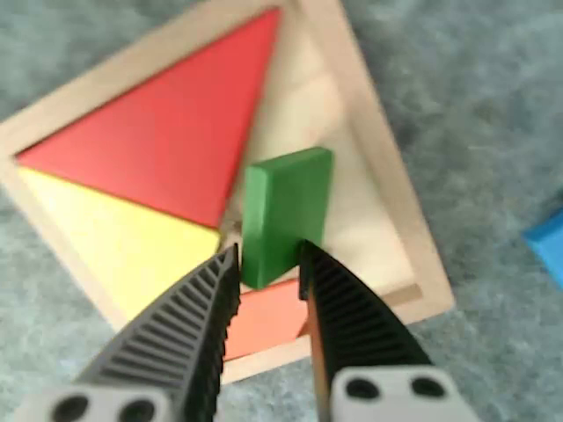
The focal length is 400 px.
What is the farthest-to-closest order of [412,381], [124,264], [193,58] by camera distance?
[124,264] → [193,58] → [412,381]

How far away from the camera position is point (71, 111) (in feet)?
0.40

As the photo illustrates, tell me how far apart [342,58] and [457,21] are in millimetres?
35

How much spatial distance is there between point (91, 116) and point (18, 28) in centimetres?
3.6

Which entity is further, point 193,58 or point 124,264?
point 124,264

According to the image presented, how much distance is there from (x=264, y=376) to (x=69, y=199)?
0.340ft

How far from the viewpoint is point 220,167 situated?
12.5 cm

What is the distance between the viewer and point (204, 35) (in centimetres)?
11.1

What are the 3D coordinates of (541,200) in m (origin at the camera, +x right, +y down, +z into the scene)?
(0.086, -0.004, 0.132)

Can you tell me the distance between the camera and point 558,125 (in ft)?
0.40

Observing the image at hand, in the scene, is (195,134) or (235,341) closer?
(195,134)

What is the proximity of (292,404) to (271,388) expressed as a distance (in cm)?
1.3

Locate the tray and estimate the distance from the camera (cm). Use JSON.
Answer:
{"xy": [377, 140], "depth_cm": 12.0}

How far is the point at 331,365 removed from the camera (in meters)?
0.08

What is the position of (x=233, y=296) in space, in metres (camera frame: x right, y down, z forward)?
(-0.013, 0.024, 0.114)

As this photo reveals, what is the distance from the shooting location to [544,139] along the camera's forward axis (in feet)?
0.41

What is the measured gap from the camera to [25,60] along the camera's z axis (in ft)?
0.41

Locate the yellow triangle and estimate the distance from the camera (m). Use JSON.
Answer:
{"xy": [122, 236], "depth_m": 0.136}

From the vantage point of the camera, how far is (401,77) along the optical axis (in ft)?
0.39

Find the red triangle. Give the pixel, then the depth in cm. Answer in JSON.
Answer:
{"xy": [176, 133], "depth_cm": 12.1}
